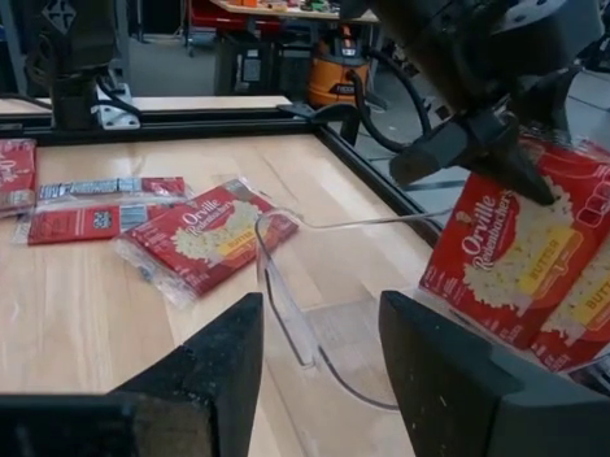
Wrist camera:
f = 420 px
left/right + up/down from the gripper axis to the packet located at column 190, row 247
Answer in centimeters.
left: 9.5 cm, then down: 9.4 cm
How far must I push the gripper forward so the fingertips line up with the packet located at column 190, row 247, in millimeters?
273 mm
